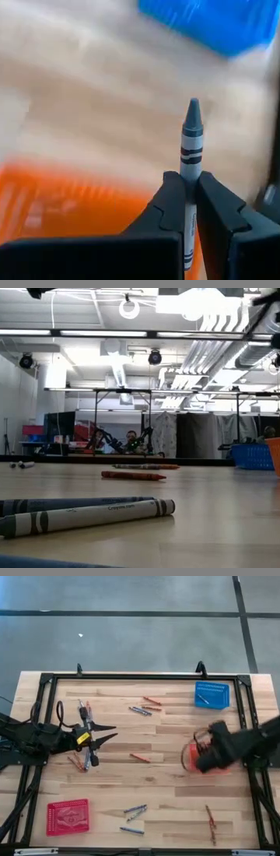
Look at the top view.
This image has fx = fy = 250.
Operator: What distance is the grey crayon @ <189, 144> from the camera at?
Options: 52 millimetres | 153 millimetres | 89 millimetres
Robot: 89 millimetres
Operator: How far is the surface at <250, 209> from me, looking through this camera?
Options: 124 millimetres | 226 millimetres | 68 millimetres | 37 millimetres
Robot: 68 millimetres
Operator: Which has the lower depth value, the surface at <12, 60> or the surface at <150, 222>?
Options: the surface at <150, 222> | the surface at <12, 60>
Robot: the surface at <150, 222>
